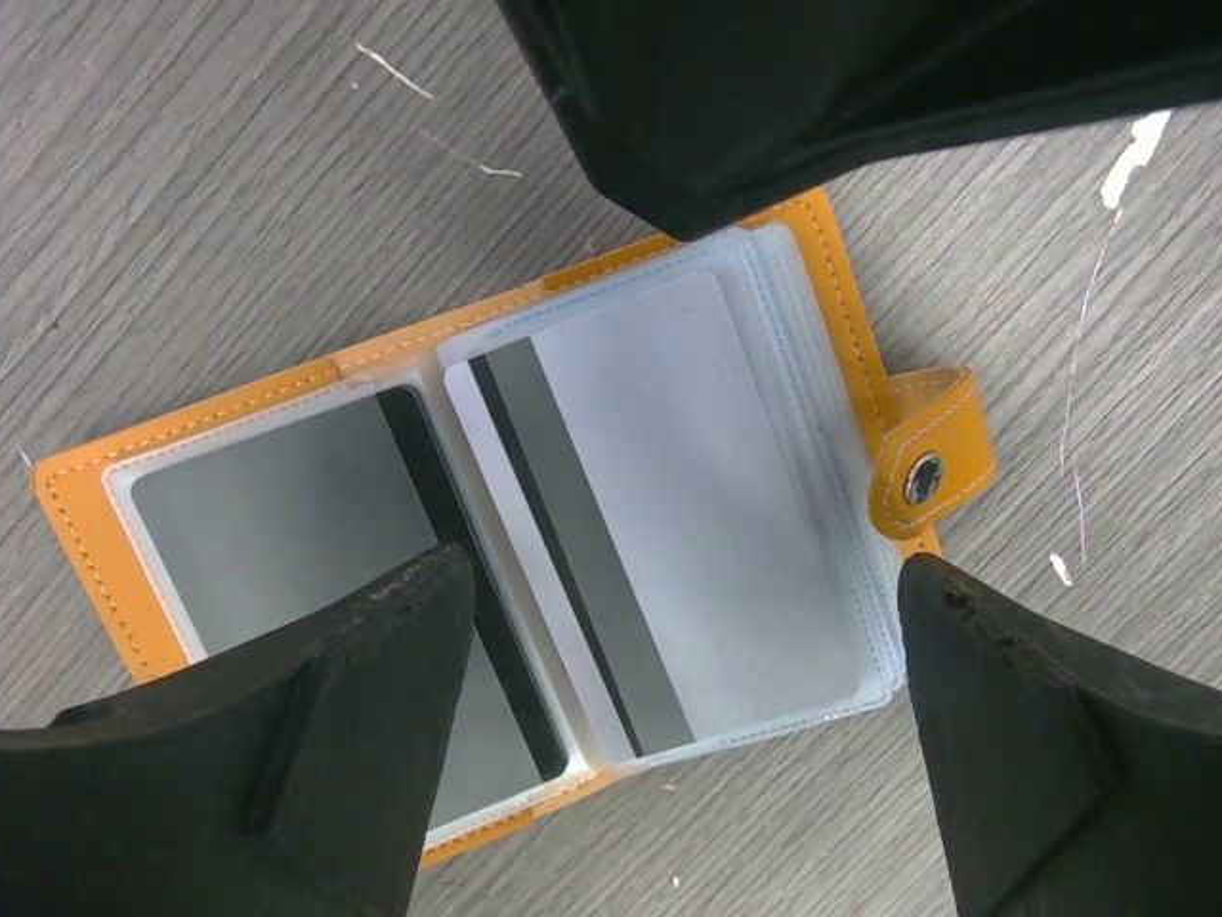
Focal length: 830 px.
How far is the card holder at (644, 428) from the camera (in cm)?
16.6
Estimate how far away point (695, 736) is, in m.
0.16
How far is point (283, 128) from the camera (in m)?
0.16
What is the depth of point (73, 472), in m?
0.15
